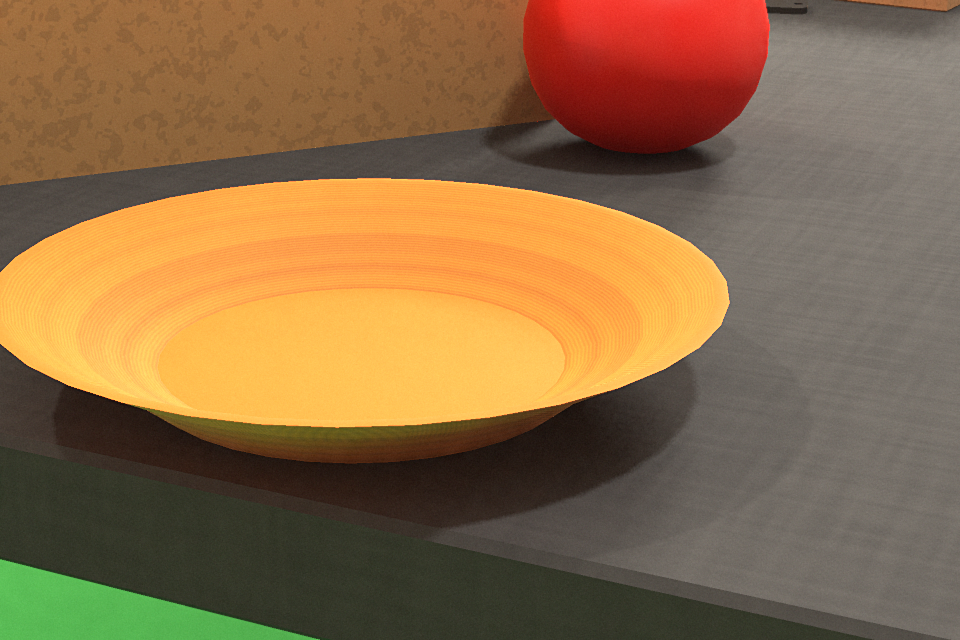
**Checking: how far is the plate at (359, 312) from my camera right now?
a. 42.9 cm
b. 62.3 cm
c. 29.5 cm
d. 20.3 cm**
a

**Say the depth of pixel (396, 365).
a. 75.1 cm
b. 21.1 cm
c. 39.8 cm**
c

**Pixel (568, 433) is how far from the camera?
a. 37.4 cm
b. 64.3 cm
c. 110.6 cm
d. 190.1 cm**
a

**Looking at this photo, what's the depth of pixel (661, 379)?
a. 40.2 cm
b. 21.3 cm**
a

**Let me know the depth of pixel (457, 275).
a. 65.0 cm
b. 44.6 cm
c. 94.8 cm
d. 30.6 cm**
b

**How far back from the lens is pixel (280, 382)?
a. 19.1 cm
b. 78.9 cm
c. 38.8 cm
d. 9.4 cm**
c

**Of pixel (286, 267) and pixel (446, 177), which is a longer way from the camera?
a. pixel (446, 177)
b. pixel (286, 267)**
a

